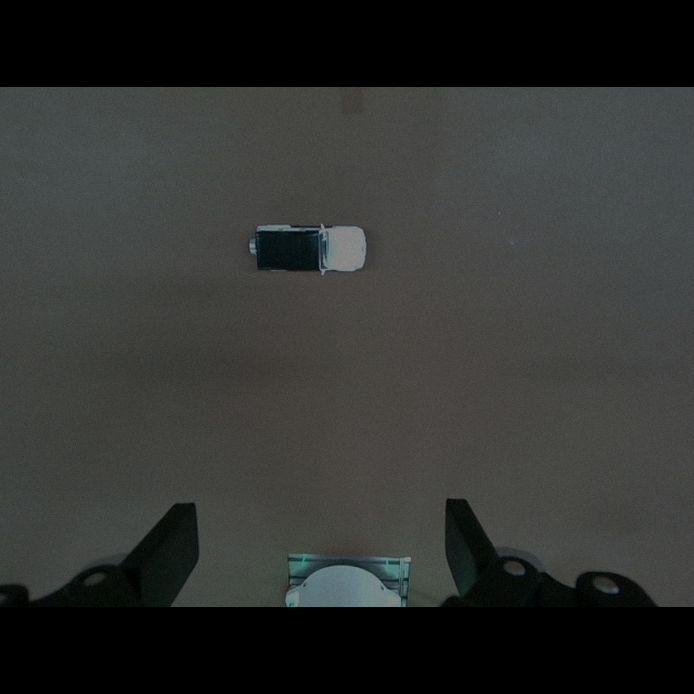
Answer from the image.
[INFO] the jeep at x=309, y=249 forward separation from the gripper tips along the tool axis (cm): 32.6
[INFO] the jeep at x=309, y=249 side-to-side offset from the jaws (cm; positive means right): -3.6
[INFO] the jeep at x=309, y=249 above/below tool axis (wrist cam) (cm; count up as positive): 15.1
